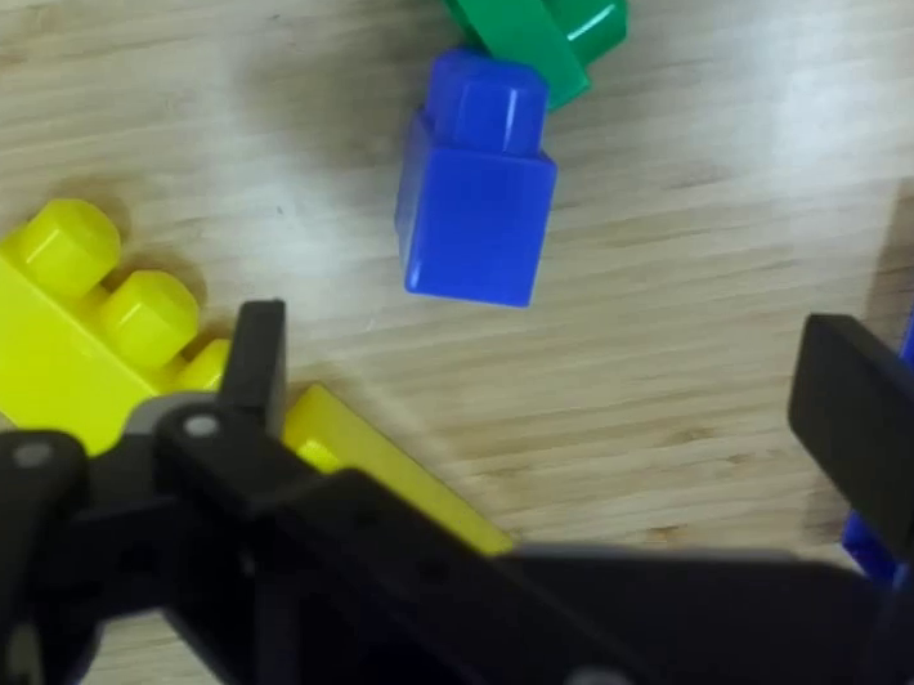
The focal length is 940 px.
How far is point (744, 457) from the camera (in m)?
0.319
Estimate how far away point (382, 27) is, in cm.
27.3
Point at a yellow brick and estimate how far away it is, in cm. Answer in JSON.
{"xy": [61, 348], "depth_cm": 27.1}
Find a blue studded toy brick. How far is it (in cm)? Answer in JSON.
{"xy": [478, 171], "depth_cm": 22.5}
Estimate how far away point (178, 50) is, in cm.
27.4
